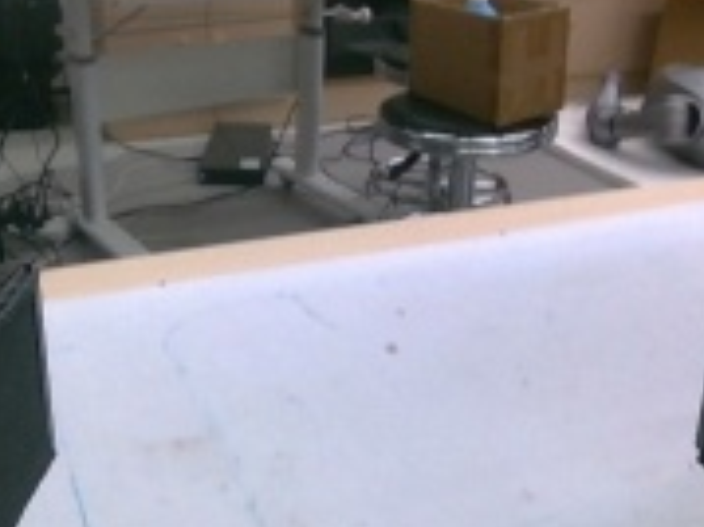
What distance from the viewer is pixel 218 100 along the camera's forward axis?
6.559ft

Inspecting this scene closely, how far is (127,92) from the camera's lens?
1850 mm

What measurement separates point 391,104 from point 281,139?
99.8 cm

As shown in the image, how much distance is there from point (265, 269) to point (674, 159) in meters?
2.295

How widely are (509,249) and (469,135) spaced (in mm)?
962

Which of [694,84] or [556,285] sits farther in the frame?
[694,84]

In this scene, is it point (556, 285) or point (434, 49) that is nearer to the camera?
point (556, 285)

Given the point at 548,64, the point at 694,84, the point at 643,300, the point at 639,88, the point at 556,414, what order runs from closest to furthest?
the point at 556,414 < the point at 643,300 < the point at 548,64 < the point at 694,84 < the point at 639,88

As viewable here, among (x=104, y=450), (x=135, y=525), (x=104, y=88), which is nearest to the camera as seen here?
(x=135, y=525)

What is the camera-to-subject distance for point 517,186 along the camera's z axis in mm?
2328

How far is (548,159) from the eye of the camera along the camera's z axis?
8.420 ft

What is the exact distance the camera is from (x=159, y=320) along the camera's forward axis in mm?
393

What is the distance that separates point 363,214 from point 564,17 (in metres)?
0.725

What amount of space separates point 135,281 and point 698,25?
2837mm

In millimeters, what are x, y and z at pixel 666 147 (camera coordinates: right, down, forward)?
(889, -330, 2494)

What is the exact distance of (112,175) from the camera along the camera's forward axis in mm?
2327

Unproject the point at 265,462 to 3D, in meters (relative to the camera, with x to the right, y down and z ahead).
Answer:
(-0.032, 0.072, 0.307)

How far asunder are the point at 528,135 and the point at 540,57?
128mm

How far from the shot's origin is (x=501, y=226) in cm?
52.9

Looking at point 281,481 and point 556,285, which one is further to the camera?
point 556,285

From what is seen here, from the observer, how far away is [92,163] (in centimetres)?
179.8

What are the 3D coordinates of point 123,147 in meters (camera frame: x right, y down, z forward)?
(-0.696, -0.353, 2.559)

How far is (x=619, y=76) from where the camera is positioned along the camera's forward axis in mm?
2959
